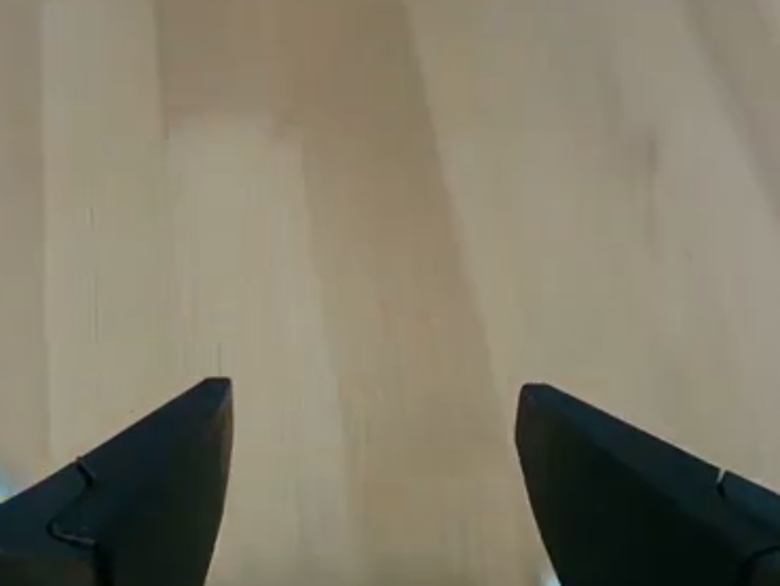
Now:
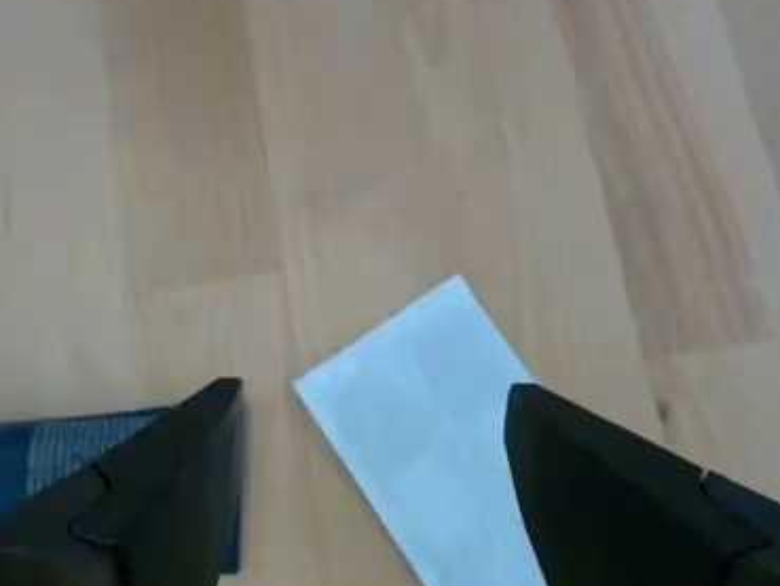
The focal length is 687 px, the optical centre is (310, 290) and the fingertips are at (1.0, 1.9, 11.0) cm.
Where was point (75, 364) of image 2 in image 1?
[295, 549]
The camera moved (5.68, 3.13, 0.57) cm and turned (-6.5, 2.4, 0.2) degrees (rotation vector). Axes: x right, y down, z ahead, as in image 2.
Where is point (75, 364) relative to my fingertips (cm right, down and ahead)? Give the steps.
Match in image 1: (295, 549)
Lens distortion: small
Without the rotation = (295, 549) rotated by (6.5, -2.4, -0.2) degrees = (268, 464)
Parallax in x = 268 - 75 = 193 px
Pixels from centre = 268 - 310 = -42 px
Depth = (focal length * move right - pixels from centre * move ahead) / parallax = (687 * 5.68 - (-42) * 0.57) / 193 = (3902.16 - (-23.94)) / 193 = 3926.1 / 193 = 20.3 cm
Right of the camera = (x - centre x) * depth / focal length = (75 - 310) * 20.3 / 687 = -6.9 cm
Down from the camera = (y - centre y) * depth / focal length = (364 - 290) * 20.3 / 687 = 2.2 cm
Offset = (right, down, depth) - fingertips = (-6.9, 2.2, 20.3) - (1.0, 1.9, 11.0) = (-7.9, 0.3, 9.3) cm
Would closing now pinch that exact spot? no
